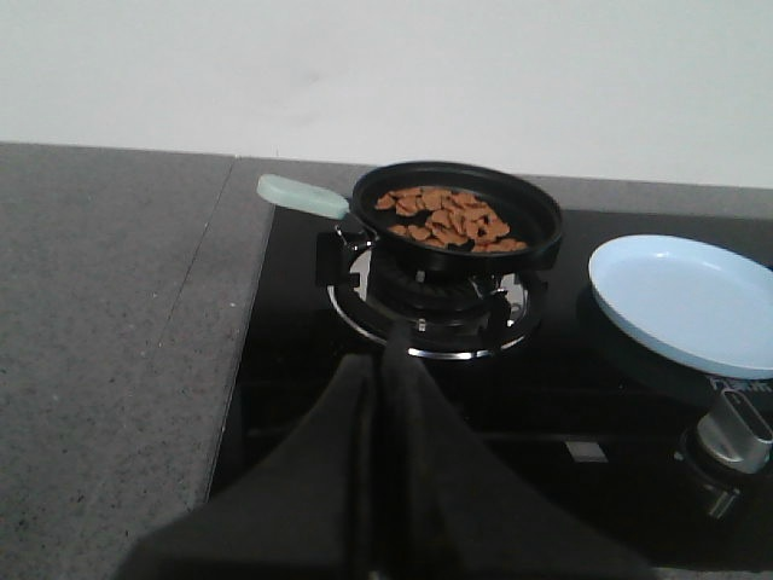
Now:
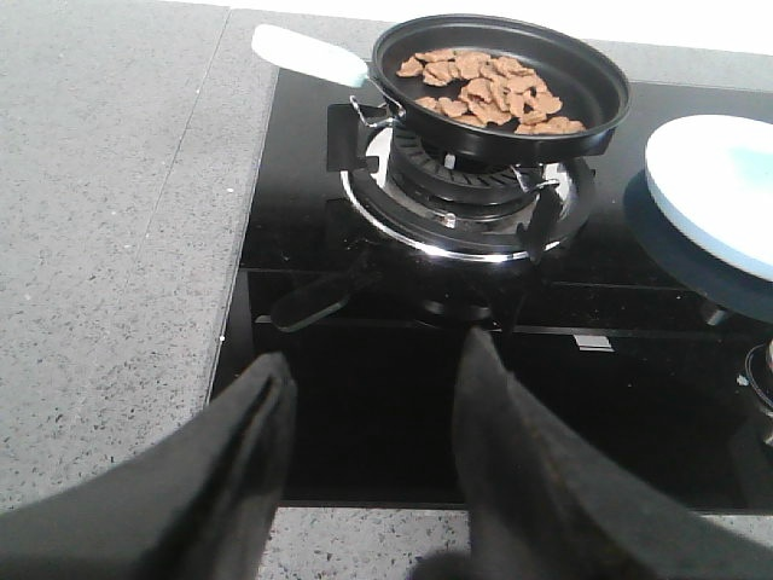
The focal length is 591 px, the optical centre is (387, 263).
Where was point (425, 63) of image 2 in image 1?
[397, 199]
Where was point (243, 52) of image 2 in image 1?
[245, 192]
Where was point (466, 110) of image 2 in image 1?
[430, 235]
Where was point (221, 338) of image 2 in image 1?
[223, 429]
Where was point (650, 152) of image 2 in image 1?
[592, 267]
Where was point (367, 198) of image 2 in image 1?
[351, 308]
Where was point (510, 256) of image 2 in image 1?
[474, 354]
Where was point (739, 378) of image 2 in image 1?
[676, 454]
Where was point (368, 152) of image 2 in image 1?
[351, 270]
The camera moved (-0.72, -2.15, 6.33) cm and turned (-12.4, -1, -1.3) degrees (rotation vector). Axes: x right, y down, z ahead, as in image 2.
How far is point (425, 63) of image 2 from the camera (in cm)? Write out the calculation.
In image 1: (397, 199)
Lens distortion: small
With the camera's turn undone = (397, 199) rotated by (12.4, 1, 1.3) degrees = (411, 65)
Shift in x = 411 - 425 = -14 px
Pixels from centre = 411 - 387 = 24 px
Depth = (focal length × move right - pixels from centre × move ahead) / shift = (591 × (-0.72) - 24 × 6.33) / (-14) = (-425.52 - 151.92) / (-14) = -577.44 / (-14) = 41.2 cm
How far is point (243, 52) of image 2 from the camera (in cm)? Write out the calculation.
In image 1: (245, 192)
Lens distortion: small
With the camera's turn undone = (245, 192) rotated by (12.4, 1, 1.3) degrees = (252, 54)
Shift in x = 252 - 243 = 9 px, too small to triangulate
Depth by eye ≈ 55.0 cm
